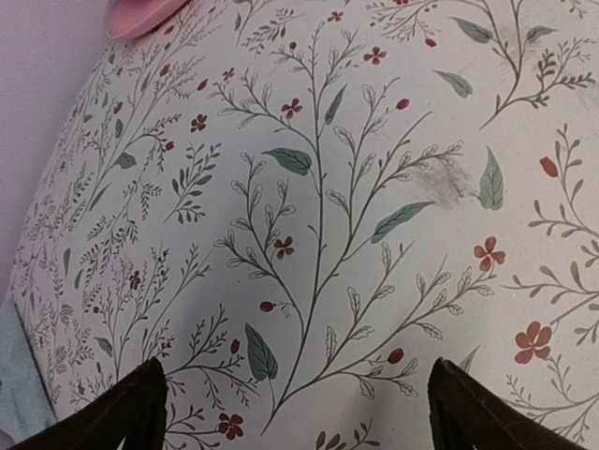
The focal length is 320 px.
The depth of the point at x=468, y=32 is fifteen centimetres.
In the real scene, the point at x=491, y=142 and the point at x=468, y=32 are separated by eight centimetres, point to point.
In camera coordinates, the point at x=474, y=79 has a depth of fifteen centimetres.
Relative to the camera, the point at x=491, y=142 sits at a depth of fourteen centimetres.
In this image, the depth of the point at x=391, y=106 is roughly sixteen centimetres.
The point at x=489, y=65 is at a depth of fourteen centimetres.
